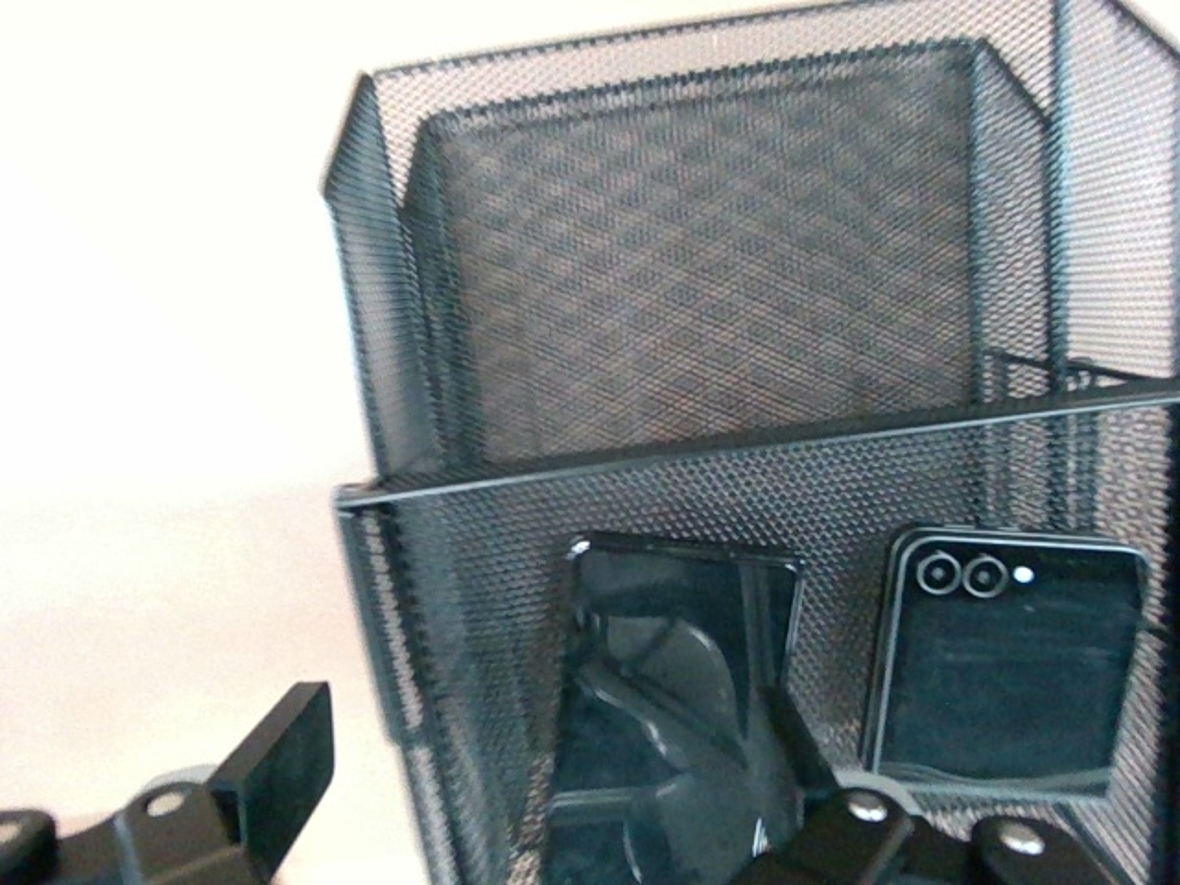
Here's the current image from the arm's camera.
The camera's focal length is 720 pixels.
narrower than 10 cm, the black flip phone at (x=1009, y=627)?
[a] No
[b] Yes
[b] Yes
